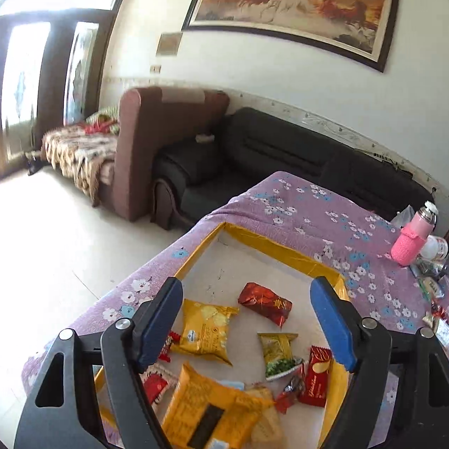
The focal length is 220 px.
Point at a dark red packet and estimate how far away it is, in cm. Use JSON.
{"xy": [263, 302], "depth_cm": 25.6}
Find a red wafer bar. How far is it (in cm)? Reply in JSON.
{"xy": [315, 377], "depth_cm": 20.4}
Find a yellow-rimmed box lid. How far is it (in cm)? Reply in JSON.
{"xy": [284, 252], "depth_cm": 34.5}
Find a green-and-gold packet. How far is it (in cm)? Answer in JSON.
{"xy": [277, 350], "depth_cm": 21.8}
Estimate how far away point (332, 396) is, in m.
0.175
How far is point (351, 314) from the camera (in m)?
0.079
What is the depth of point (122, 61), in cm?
186.0
